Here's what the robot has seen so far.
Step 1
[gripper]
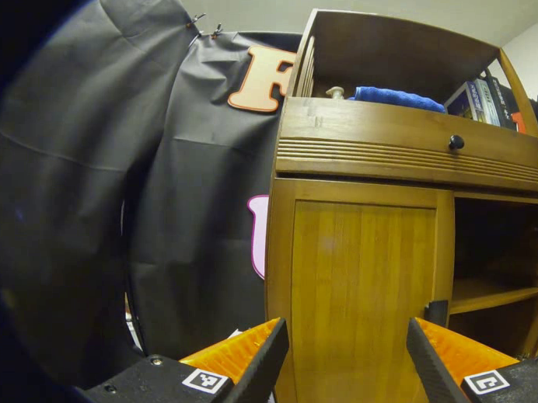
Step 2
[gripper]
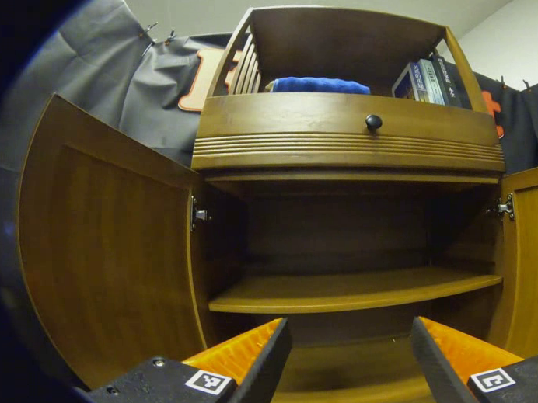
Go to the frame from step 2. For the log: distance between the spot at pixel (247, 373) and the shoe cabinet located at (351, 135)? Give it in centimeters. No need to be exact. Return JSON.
{"answer_cm": 35}
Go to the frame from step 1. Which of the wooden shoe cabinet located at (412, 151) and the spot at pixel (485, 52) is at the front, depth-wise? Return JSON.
{"answer": "wooden shoe cabinet located at (412, 151)"}
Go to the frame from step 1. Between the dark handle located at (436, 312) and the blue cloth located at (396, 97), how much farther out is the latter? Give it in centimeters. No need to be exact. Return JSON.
{"answer_cm": 12}
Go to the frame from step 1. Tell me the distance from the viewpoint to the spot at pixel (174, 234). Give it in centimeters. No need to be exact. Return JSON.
{"answer_cm": 62}
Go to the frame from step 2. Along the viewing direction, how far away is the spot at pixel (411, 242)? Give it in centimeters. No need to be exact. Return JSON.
{"answer_cm": 57}
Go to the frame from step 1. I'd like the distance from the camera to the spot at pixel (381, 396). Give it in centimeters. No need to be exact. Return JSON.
{"answer_cm": 25}
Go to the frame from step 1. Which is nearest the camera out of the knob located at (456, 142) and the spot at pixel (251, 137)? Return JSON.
{"answer": "knob located at (456, 142)"}
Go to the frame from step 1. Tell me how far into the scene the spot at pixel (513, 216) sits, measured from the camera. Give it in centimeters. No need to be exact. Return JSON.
{"answer_cm": 35}
